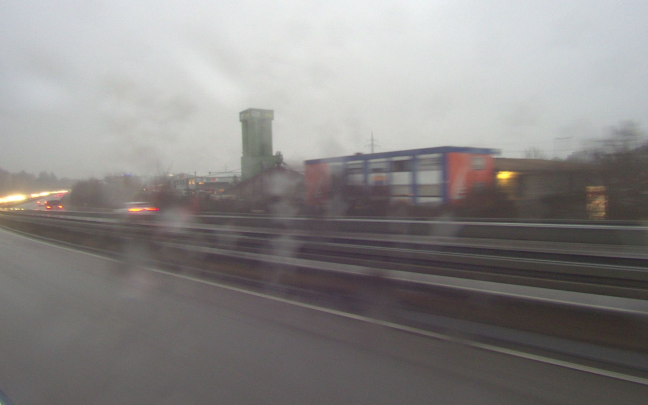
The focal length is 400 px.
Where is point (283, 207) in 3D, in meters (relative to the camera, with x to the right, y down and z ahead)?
(-2.93, 0.33, 28.38)

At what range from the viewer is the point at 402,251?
242 inches

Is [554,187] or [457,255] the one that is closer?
[457,255]

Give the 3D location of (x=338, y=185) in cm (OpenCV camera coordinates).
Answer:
(88, -103, 2475)

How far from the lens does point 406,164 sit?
48580 millimetres

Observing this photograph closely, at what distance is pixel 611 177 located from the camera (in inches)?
691

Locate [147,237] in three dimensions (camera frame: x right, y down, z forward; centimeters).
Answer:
(-515, 101, 1141)

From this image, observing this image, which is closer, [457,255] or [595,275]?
[595,275]

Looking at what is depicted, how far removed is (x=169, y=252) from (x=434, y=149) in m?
38.9

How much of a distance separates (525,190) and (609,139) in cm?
1845

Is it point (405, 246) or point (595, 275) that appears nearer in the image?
point (595, 275)

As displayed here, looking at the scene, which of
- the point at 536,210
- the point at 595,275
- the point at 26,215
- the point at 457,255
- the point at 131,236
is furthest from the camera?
the point at 26,215

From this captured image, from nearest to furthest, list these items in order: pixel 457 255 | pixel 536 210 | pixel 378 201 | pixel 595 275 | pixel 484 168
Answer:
pixel 595 275
pixel 457 255
pixel 536 210
pixel 378 201
pixel 484 168

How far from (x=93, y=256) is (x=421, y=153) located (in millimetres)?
40180

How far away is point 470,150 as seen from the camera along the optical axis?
1853 inches

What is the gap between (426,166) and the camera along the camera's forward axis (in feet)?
153

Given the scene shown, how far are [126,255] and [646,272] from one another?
11.4 m

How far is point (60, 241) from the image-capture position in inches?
615

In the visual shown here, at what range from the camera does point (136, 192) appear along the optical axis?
65127 millimetres

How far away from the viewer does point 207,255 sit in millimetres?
10735

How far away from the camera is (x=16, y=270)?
882 centimetres

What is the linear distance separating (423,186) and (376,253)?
42.0 m

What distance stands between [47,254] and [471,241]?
1249 centimetres
